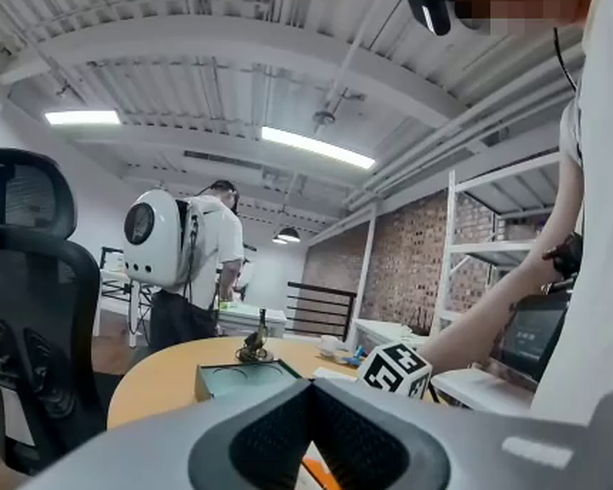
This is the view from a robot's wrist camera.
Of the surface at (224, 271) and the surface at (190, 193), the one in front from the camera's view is the surface at (224, 271).
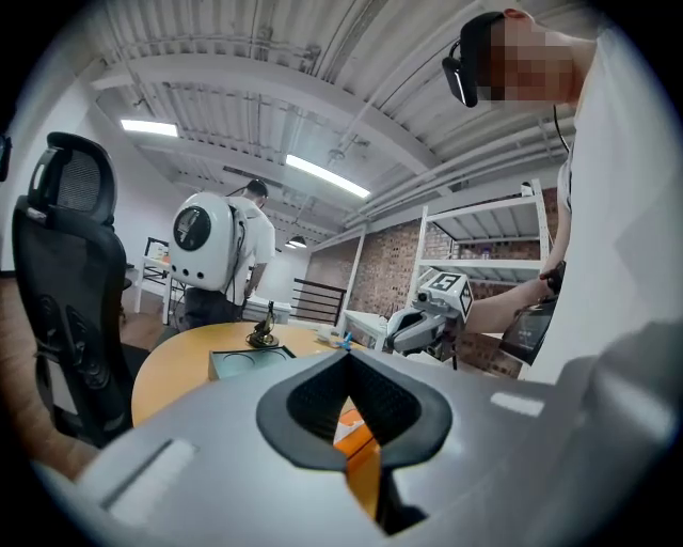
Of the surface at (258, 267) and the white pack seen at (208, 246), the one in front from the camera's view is the white pack seen at (208, 246).
